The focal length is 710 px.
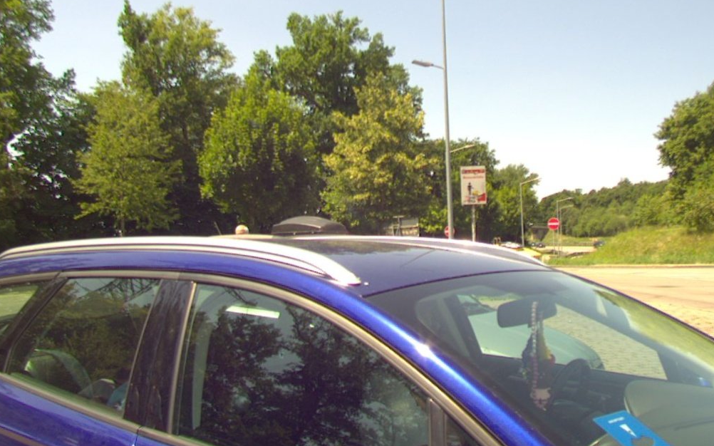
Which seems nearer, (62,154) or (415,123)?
(415,123)

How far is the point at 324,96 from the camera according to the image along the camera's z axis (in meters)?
71.7

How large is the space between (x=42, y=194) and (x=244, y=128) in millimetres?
14032

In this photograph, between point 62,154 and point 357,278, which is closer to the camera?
point 357,278

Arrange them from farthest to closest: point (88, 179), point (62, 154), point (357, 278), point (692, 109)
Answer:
1. point (692, 109)
2. point (62, 154)
3. point (88, 179)
4. point (357, 278)

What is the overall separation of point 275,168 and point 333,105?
38318mm

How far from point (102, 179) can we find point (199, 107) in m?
19.5

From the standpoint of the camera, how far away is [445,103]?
27.3 m

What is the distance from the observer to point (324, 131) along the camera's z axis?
6838cm

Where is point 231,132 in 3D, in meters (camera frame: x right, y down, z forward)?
(-6.20, -4.31, 35.03)

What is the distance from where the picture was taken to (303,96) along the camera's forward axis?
73.0m

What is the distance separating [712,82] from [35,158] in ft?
141

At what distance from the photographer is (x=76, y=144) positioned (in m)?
39.9

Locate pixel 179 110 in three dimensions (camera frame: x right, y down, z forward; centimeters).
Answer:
(-1120, -693, 4481)

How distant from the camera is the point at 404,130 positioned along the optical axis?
2551cm

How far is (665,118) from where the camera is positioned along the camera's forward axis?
5010 cm

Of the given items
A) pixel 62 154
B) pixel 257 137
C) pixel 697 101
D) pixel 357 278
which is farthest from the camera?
pixel 697 101

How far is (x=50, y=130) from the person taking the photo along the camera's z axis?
38.2 metres

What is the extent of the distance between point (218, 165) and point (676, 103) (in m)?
35.4

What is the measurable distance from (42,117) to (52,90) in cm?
353

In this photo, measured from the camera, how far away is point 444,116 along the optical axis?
27282 millimetres

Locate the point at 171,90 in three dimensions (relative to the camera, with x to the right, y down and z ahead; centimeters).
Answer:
(-1253, -870, 4773)

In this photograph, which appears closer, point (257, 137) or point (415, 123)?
point (415, 123)
